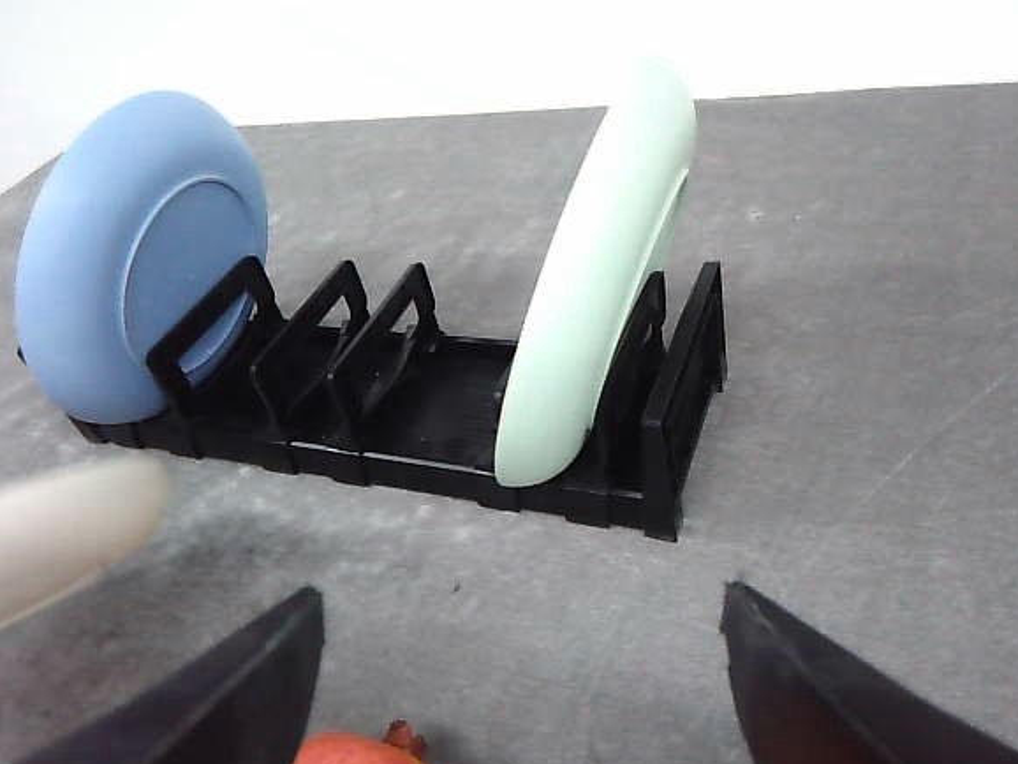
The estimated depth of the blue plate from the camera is 15.8 inches.
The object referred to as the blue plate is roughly 6.9 inches long.
